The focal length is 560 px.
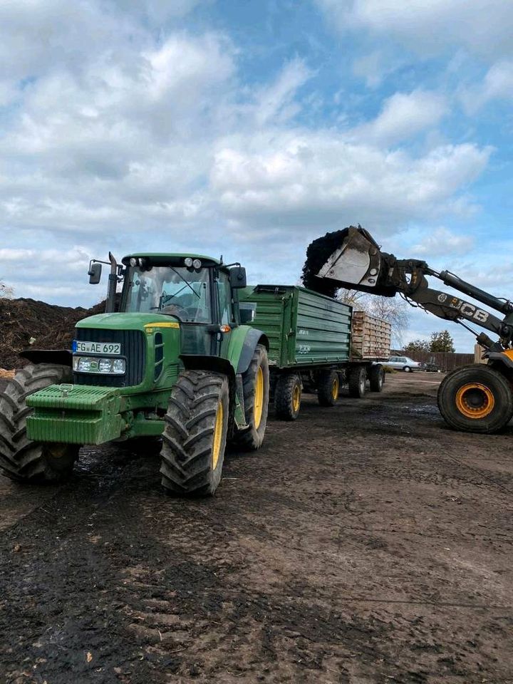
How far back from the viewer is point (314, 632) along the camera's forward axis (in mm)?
3029

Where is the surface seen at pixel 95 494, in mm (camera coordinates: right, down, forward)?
(-1515, 1434, 5289)

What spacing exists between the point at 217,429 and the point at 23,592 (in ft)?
7.82

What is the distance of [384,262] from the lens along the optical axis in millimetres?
12211

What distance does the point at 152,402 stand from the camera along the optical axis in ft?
18.3

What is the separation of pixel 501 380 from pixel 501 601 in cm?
785

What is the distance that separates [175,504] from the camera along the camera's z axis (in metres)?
5.04

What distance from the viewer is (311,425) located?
10.7 meters

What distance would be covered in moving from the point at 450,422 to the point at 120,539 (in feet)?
27.2

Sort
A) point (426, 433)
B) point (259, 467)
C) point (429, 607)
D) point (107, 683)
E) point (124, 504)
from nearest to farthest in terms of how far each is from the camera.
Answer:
1. point (107, 683)
2. point (429, 607)
3. point (124, 504)
4. point (259, 467)
5. point (426, 433)

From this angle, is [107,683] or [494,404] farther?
[494,404]

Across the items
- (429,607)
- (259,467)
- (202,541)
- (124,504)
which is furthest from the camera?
(259,467)

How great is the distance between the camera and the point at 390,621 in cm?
320

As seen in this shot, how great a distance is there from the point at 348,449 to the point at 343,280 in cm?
488

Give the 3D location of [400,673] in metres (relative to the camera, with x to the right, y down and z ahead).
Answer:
(0.70, 1.61, 2.72)

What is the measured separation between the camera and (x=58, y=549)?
3959 millimetres

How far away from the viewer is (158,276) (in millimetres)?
6289

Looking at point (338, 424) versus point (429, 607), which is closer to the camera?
point (429, 607)

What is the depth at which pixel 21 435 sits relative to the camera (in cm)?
496

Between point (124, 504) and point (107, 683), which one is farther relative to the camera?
point (124, 504)

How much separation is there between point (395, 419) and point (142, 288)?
25.2ft

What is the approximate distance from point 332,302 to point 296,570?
10247 mm

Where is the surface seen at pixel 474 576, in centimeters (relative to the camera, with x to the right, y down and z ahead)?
(152, 163, 391)
